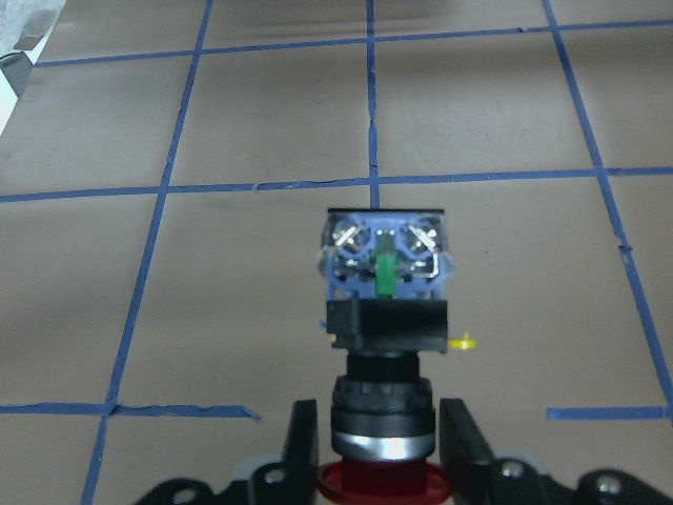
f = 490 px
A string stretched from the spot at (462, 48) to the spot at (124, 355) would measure 21.3 inches.
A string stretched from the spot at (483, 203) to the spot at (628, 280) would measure 6.0 inches.
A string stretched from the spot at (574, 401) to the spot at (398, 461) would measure 13.6 inches.
